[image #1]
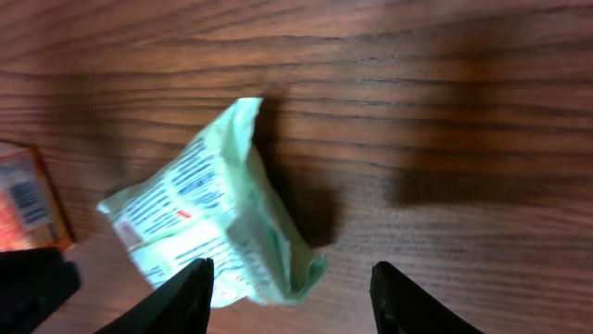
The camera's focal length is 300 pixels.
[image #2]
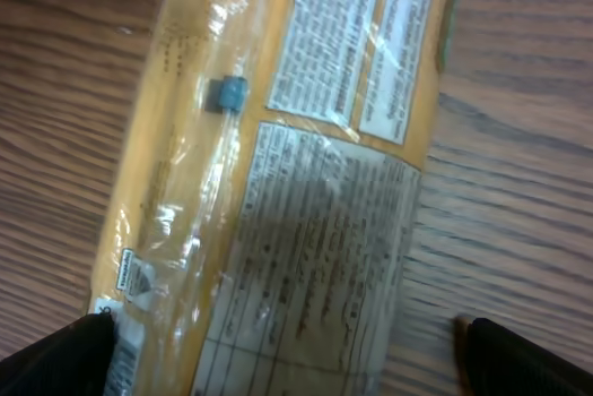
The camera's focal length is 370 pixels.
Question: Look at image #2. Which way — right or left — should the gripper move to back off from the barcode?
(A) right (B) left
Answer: A

